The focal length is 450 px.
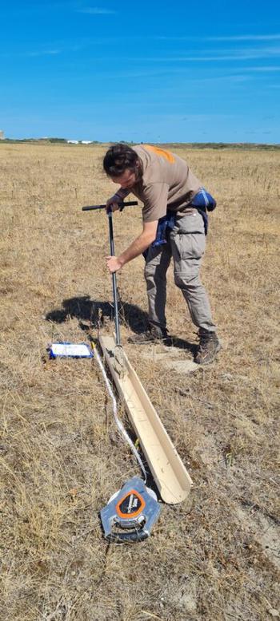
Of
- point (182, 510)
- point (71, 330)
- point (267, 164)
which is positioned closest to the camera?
point (182, 510)

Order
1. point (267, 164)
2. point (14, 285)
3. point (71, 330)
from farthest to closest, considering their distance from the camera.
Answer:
point (267, 164) → point (14, 285) → point (71, 330)

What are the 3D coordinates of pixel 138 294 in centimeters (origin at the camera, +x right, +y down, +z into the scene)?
(-2, -22, 607)

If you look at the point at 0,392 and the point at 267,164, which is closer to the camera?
the point at 0,392

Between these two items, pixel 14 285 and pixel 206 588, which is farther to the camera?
pixel 14 285

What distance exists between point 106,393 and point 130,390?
0.65ft

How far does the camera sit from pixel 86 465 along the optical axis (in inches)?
113

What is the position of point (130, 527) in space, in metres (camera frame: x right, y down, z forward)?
(-0.05, 1.19, 2.46)

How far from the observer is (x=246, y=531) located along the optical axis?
95.8 inches

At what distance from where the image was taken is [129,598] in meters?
2.08

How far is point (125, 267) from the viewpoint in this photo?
7285 mm

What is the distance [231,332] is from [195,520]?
2.68 m

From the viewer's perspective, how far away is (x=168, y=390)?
3773 mm

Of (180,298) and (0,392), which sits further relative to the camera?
(180,298)

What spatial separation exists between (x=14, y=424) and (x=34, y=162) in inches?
926

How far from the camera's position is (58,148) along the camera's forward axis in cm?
4956

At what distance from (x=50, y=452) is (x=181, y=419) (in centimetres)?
99

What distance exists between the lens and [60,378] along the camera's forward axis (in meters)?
3.90

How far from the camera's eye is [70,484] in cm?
272

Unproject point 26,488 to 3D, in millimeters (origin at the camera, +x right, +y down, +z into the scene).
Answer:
(-670, 1059, 2658)

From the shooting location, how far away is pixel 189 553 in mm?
2295

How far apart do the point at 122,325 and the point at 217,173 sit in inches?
654

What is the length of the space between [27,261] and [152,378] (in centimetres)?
397
